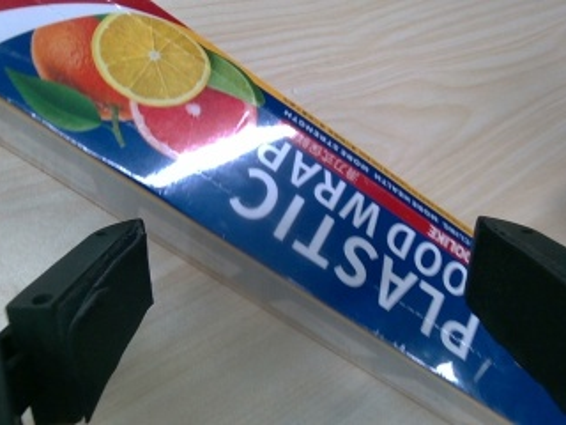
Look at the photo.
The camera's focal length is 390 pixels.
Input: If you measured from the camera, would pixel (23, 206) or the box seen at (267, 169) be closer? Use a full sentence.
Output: In the depth comparison of pixel (23, 206) and the box seen at (267, 169), the closer one is the box seen at (267, 169).
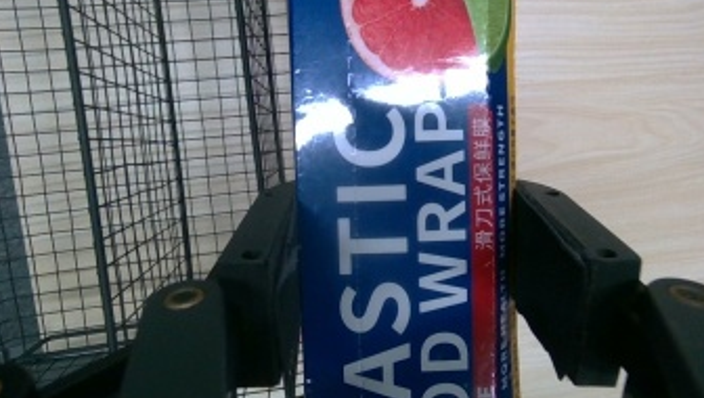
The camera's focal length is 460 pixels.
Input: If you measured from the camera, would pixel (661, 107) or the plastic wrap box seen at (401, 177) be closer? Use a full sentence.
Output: In the depth comparison of pixel (661, 107) and the plastic wrap box seen at (401, 177), the closer one is the plastic wrap box seen at (401, 177).
